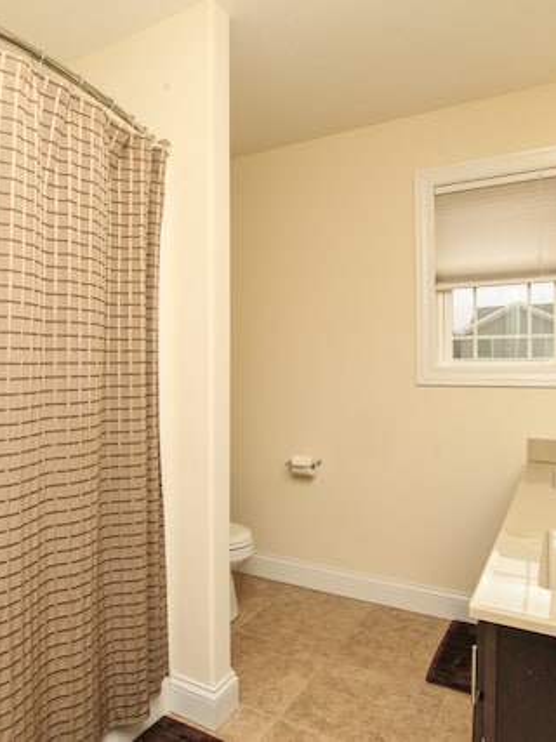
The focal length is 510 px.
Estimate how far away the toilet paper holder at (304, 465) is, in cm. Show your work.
Endpoints: (286, 462), (321, 465)
Actual size ≈ 19.0 cm
Size in pixels = √((321 − 286)² + (465 − 462)²) = 35 px
Depth = focal length × actual size / size in pixels = 510 × 19.0 / 35 = 276.9 cm
